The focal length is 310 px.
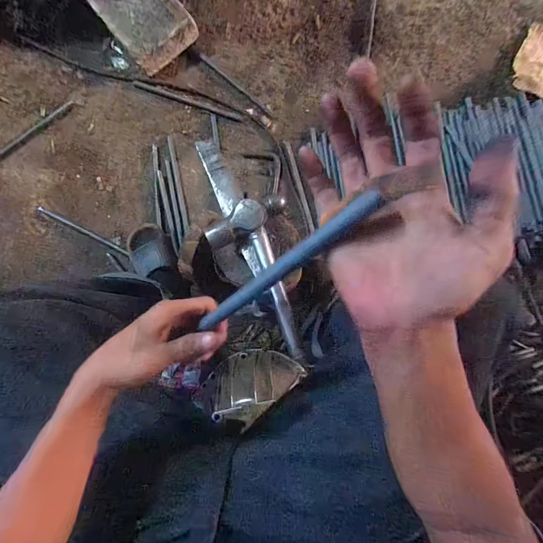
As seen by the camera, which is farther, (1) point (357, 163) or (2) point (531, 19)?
(2) point (531, 19)

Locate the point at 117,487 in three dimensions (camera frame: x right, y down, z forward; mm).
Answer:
(-187, 263, 382)

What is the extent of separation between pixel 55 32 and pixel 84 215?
1.853 feet

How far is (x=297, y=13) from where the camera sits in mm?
972

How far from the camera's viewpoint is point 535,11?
0.975 m

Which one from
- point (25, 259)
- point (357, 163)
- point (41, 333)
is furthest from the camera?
point (25, 259)

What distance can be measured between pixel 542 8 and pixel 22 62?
1608 mm

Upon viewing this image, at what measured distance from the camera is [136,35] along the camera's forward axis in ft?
2.894

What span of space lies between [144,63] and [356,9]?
2.191ft

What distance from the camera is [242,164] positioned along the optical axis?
36.21 inches

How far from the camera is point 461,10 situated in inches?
38.36

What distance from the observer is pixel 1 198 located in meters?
0.897

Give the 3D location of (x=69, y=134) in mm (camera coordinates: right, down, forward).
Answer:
(-595, -404, 922)

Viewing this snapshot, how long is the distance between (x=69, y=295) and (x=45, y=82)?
2.454ft

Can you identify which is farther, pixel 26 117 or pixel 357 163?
pixel 26 117

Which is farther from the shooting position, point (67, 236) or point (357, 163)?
point (67, 236)

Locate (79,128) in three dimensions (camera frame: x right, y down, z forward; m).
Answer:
(-0.564, -0.419, 0.921)

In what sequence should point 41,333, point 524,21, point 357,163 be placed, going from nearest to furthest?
1. point 357,163
2. point 41,333
3. point 524,21

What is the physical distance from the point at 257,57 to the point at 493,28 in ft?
2.424

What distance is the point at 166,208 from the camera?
34.73 inches

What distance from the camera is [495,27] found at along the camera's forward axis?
97.2cm

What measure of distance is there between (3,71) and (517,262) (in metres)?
1.561

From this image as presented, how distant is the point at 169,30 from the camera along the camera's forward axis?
0.864 metres
